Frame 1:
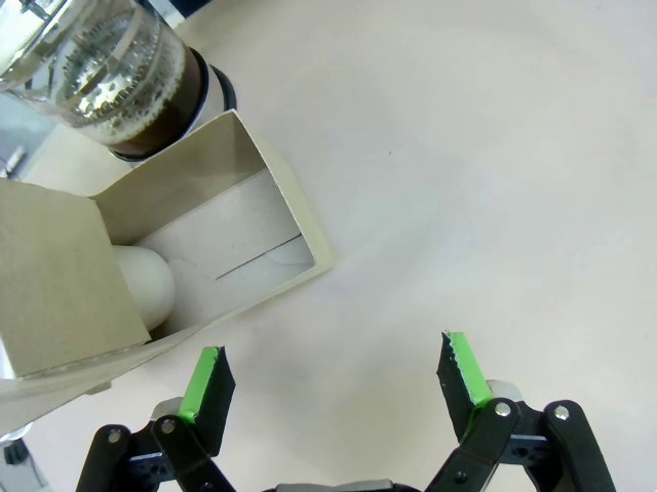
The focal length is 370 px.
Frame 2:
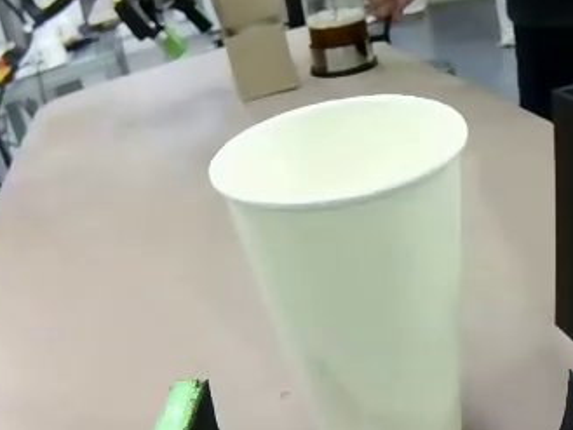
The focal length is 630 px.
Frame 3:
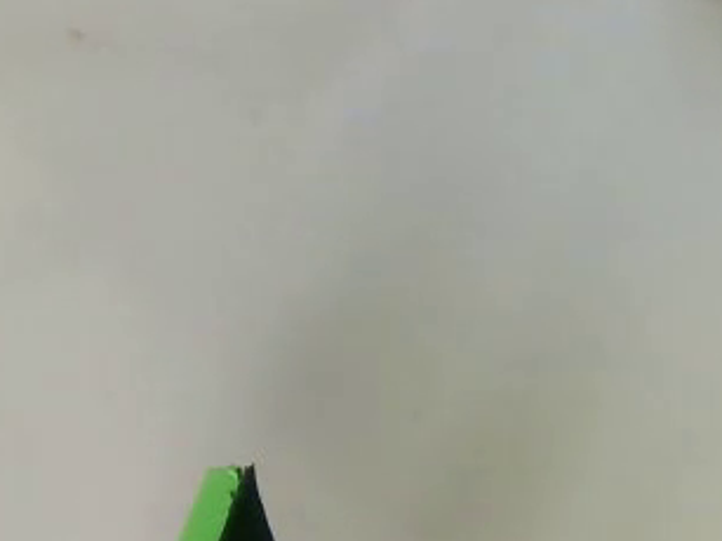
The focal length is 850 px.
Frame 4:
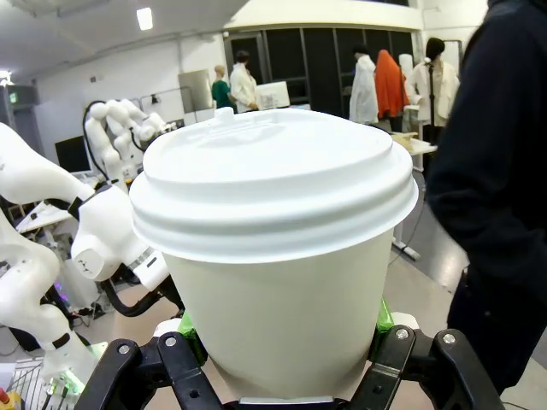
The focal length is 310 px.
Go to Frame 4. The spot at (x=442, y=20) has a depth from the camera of 522.4 cm.
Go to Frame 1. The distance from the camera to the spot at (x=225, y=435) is 24.5 cm.
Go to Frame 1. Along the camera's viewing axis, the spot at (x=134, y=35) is 15.2 cm out.
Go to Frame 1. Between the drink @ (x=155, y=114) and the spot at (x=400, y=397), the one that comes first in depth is the drink @ (x=155, y=114).
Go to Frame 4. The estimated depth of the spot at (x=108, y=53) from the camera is 489.1 cm.
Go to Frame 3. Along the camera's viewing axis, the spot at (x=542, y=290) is 37.5 cm out.
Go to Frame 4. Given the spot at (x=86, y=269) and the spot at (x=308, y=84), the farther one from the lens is the spot at (x=308, y=84).
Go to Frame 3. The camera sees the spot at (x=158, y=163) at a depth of 37.8 cm.
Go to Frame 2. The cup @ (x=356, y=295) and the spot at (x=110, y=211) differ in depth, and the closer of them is the cup @ (x=356, y=295).
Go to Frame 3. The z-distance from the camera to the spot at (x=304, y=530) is 40.1 cm.
